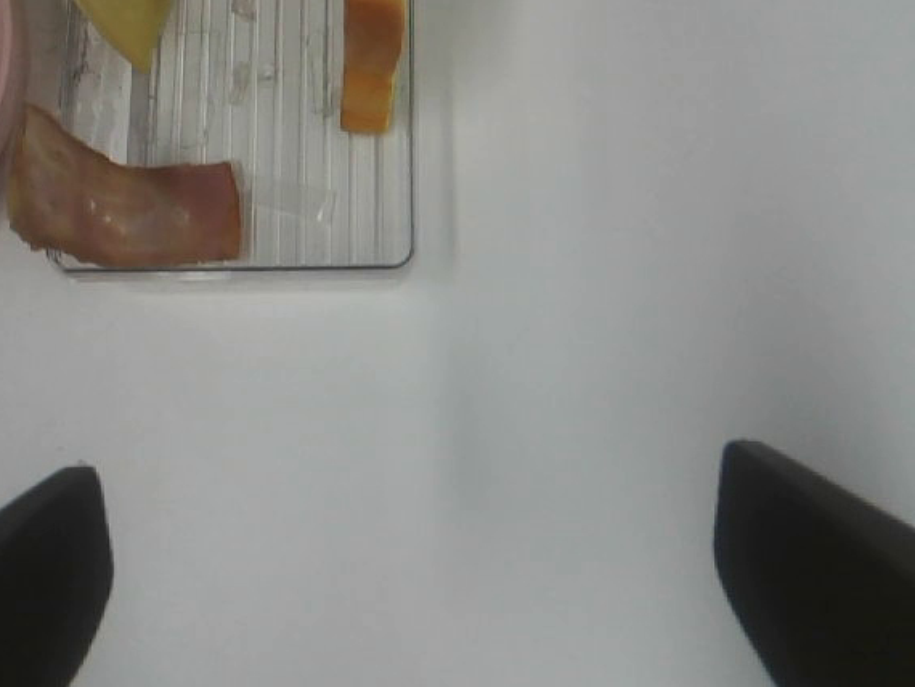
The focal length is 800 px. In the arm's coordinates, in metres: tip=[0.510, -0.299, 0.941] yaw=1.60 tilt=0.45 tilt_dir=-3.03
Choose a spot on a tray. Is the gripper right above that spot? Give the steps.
Tray: pixel (238, 89)
Where the gripper would land: (409, 421)
Offset right in the picture ≈ -0.076 m
Offset up in the picture ≈ 0.144 m
Picture right, in the arm's axes = (cos(yaw), sin(yaw)) = (cos(1.60), sin(1.60)) = (-0.029, 1.000)
Picture up, in the arm's axes = (-sin(yaw), cos(yaw)) = (-1.000, -0.029)
Move = offset right × picture right + offset up × picture up = -0.076 × (-0.029, 1.000) + 0.144 × (-1.000, -0.029) = (-0.142, -0.080) m
Goal = tip + move = (0.510, -0.299) + (-0.142, -0.080) = (0.368, -0.379) m
Length of the move = √((-0.142)² + (-0.080)²) = 0.163 m
Lined up (within 0.02 m)? 0.163 ≥ 0.02, so no
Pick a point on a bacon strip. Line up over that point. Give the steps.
Bacon strip: pixel (117, 217)
Where the gripper would land: (409, 421)
Offset right in the picture ≈ -0.119 m
Offset up in the picture ≈ 0.082 m
Picture right, in the arm's axes = (cos(yaw), sin(yaw)) = (cos(1.60), sin(1.60)) = (-0.029, 1.000)
Picture up, in the arm's axes = (-sin(yaw), cos(yaw)) = (-1.000, -0.029)
Move = offset right × picture right + offset up × picture up = -0.119 × (-0.029, 1.000) + 0.082 × (-1.000, -0.029) = (-0.079, -0.121) m
Goal = tip + move = (0.510, -0.299) + (-0.079, -0.121) = (0.431, -0.420) m
Length of the move = √((-0.079)² + (-0.121)²) = 0.145 m
Lined up to begin with (within 0.02 m)? 0.145 ≥ 0.02, so no
